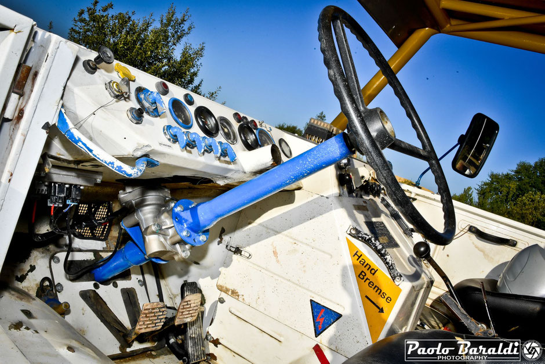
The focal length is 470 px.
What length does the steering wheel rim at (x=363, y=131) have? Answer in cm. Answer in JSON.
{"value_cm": 51.7}
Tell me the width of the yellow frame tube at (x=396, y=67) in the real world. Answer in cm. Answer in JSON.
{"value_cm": 6.3}
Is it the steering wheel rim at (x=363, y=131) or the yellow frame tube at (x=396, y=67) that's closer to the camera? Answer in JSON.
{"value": "steering wheel rim"}
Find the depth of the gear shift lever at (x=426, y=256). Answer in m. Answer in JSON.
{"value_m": 1.408}
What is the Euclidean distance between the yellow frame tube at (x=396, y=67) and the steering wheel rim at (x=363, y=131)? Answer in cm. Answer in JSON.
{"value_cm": 146.4}
